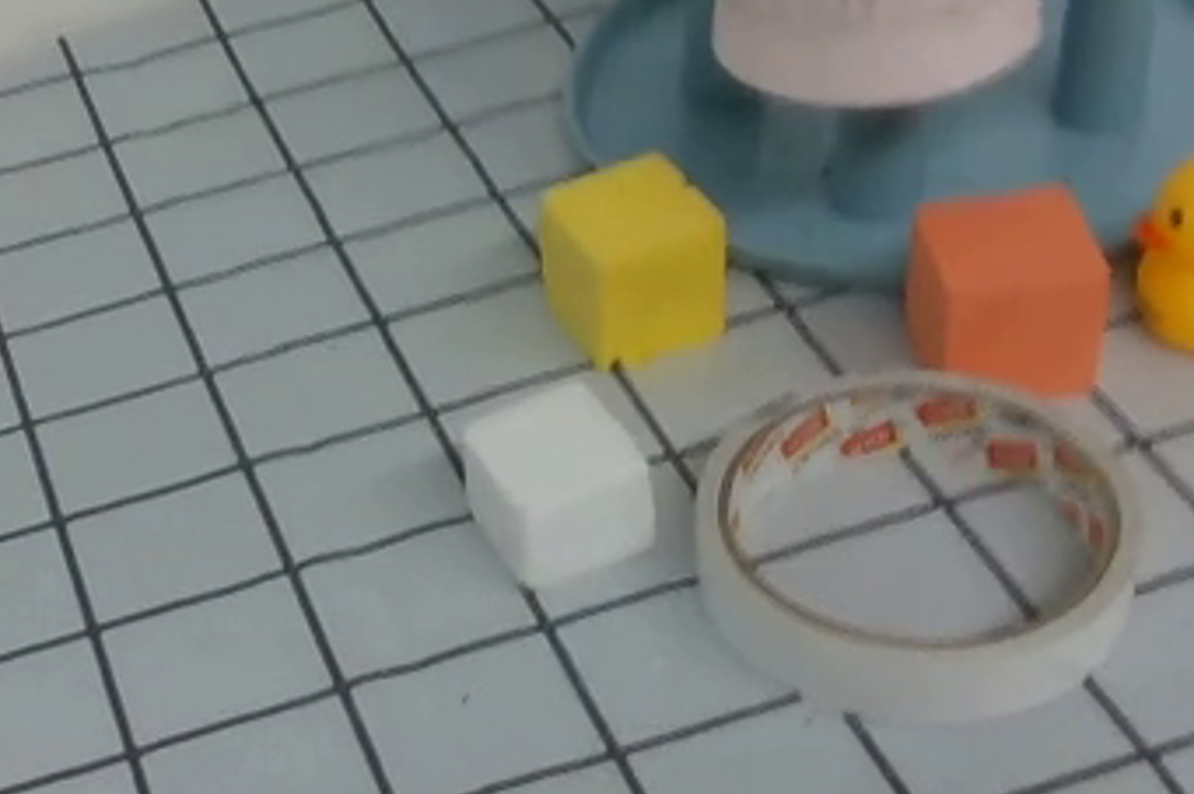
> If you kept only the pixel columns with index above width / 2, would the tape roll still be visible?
yes
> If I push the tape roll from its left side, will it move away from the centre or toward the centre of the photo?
away from the centre
